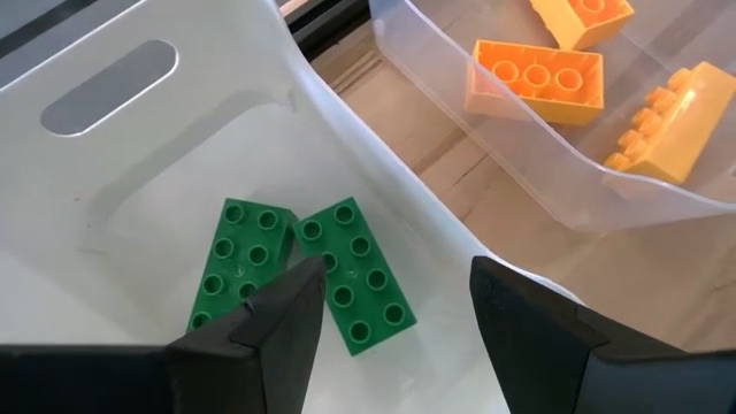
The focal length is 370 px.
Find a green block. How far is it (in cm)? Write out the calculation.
Location: (366, 300)
Edge pixels: (321, 211), (384, 339)
Span in pixels = sqrt((384 - 321)^2 + (339 - 211)^2) = 143 px
True span ≈ 6.3 cm
Distance = focal length * true span / span in pixels = 370 * 6.3 / 143 = 16.3 cm
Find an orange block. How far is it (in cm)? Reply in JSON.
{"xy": [553, 76], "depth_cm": 19.2}
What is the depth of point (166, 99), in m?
0.17
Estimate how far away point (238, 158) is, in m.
0.20
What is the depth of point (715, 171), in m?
0.20
